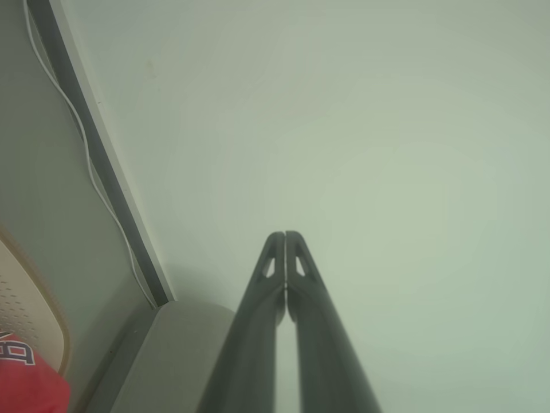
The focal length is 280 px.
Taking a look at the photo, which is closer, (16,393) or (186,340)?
(16,393)

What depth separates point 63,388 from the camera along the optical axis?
0.381 m

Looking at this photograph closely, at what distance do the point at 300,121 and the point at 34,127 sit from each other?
1.748 ft

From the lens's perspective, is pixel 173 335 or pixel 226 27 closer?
pixel 226 27

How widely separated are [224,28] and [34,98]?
0.400m

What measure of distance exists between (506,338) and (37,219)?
1.351 meters

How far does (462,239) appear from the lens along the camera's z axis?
718 millimetres

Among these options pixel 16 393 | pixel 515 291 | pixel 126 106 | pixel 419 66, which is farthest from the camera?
pixel 515 291

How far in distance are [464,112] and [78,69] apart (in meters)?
0.823

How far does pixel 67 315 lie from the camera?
0.598 m

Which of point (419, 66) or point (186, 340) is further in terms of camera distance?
point (186, 340)

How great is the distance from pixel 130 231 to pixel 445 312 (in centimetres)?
98.9

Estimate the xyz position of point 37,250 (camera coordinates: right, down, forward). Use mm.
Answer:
(-460, 86, 546)

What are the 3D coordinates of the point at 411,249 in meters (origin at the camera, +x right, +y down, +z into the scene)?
(0.379, 0.118, 0.749)

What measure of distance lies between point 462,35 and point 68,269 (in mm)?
934

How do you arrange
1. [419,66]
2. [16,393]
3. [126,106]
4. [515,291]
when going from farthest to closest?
[515,291]
[126,106]
[419,66]
[16,393]

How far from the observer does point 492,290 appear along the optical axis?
774mm

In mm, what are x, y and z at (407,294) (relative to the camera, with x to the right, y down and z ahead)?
(408, 269, 820)

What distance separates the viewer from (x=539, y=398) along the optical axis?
99.6 cm

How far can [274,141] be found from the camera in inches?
25.33

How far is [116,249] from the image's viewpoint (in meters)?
0.777

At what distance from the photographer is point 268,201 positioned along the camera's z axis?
723 mm

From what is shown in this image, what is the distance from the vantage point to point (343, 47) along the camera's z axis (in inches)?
21.19
